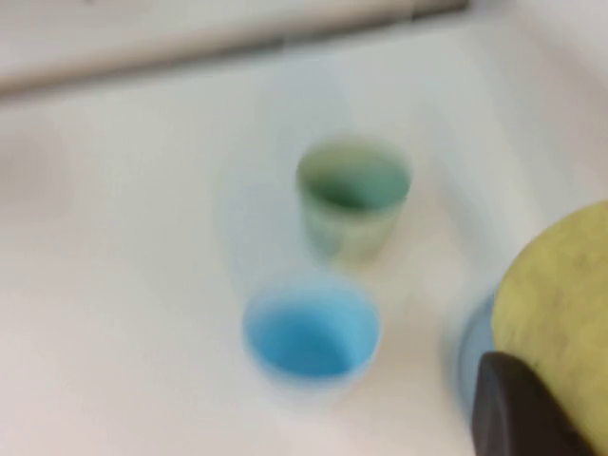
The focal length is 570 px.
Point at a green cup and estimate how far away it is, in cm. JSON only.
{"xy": [353, 180], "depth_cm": 41.9}
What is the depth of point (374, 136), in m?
0.527
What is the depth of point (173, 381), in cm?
38.0
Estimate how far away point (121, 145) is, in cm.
51.5
